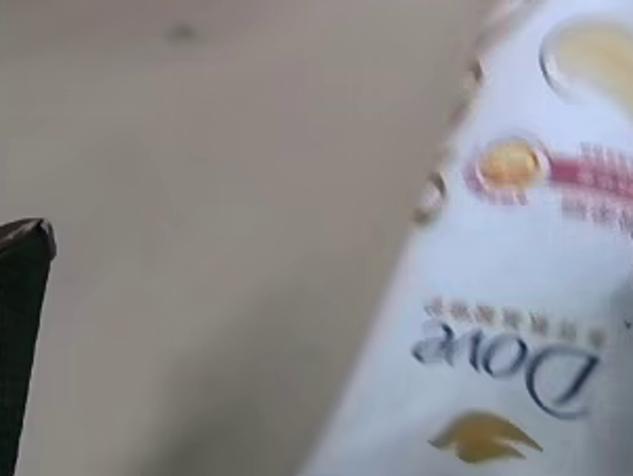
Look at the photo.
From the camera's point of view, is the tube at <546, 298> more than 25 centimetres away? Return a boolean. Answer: false
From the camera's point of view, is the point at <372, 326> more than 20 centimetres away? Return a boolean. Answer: false
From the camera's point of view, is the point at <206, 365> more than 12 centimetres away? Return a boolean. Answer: true
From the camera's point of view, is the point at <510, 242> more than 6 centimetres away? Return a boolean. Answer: true
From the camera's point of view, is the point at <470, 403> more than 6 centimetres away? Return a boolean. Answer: true
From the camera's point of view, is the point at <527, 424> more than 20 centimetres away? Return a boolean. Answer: false
